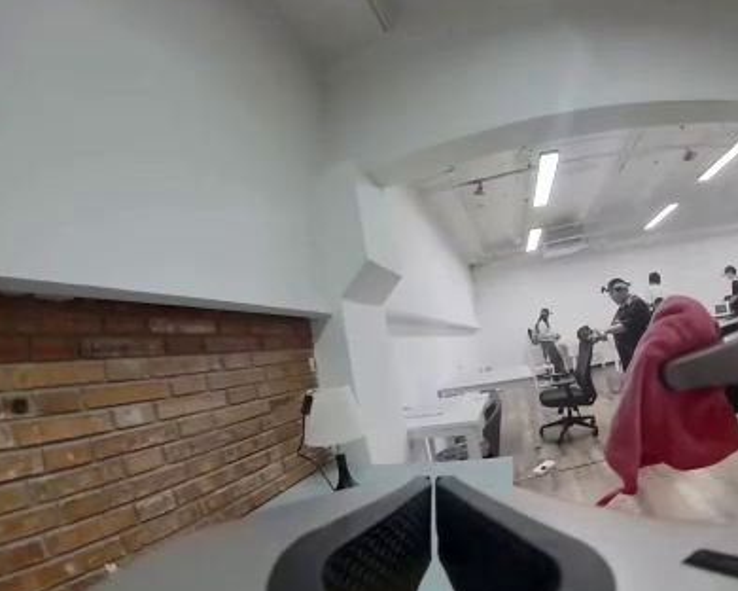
Compared to the spot at (608, 108), how much farther from the lens is the spot at (676, 252) in mm?
=> 2506 mm
Which has more distance from the camera: the spot at (396, 281) or the spot at (218, 491)?
=> The spot at (396, 281)
Can you tell how far the spot at (608, 127) is from the camera in mm?
=> 1016 mm
Let me know the depth of the spot at (250, 410). Use mm.
=> 923 mm
Estimate the camera's range to the spot at (632, 402). Use mm.
=> 142 mm
Find the distance between the spot at (608, 108) and the spot at (396, 281). Use mm.
=> 1352 mm
need distance the spot at (608, 127) to the spot at (632, 402)
Use mm.
=> 1598 mm
